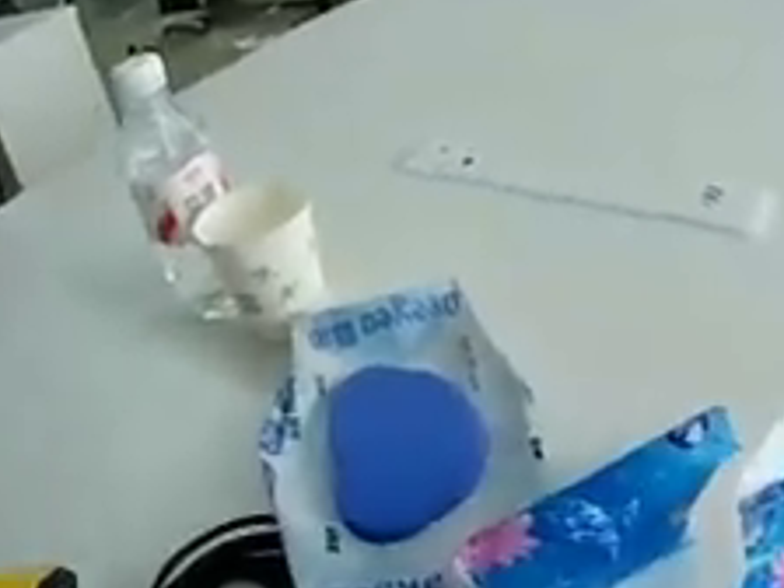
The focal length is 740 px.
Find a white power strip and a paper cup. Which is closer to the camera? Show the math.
White power strip: at (628, 187), depth ≈ 54.4 cm
Paper cup: at (253, 229), depth ≈ 42.9 cm
Compare the depths: 42.9 < 54.4
Closer to the camera: paper cup
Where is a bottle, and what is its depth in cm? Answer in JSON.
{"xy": [169, 159], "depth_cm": 41.9}
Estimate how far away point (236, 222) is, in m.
0.434
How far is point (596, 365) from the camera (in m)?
0.397
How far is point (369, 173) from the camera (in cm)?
62.1
